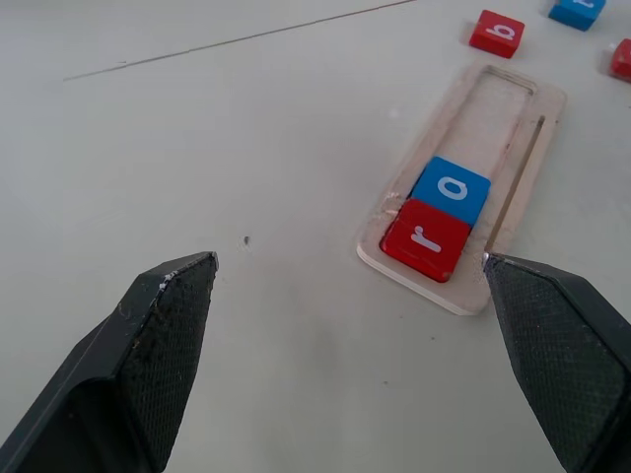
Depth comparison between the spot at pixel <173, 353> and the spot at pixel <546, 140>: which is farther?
the spot at pixel <546, 140>
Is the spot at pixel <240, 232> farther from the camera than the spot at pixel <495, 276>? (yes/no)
yes
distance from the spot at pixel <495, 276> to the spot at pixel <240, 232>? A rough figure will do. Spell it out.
ten centimetres
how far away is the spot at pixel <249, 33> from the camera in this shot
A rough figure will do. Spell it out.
twenty-two centimetres
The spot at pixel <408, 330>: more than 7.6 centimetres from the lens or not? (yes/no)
yes
